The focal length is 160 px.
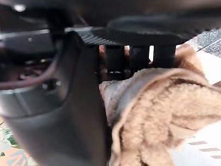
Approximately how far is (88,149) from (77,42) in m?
0.05

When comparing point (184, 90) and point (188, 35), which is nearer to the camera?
point (188, 35)

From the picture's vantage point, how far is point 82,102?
2.82 inches

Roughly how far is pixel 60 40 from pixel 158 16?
0.04 m

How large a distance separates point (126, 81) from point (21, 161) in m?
1.39

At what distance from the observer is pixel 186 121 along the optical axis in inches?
3.78

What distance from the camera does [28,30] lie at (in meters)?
0.06

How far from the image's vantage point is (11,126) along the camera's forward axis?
2.67 inches

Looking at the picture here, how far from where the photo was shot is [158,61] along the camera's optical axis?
0.358 ft

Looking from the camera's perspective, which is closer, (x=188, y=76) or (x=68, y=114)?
(x=68, y=114)

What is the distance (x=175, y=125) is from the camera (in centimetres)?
9.7

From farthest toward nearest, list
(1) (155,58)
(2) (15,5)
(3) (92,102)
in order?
(1) (155,58)
(3) (92,102)
(2) (15,5)

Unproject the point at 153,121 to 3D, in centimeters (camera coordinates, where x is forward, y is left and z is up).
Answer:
(9.6, -2.5, -2.3)

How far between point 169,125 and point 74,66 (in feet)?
0.22

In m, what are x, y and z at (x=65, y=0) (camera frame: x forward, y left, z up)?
(0.053, 0.014, 0.026)

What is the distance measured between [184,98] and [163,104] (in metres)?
0.01

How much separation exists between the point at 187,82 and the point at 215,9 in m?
0.05

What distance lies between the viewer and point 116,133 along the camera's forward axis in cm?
9.3

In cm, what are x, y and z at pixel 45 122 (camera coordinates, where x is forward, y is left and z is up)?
(6.5, 2.5, -1.5)

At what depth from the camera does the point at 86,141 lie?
78 millimetres

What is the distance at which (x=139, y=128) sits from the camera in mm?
95

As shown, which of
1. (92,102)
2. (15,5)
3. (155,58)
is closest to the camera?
(15,5)
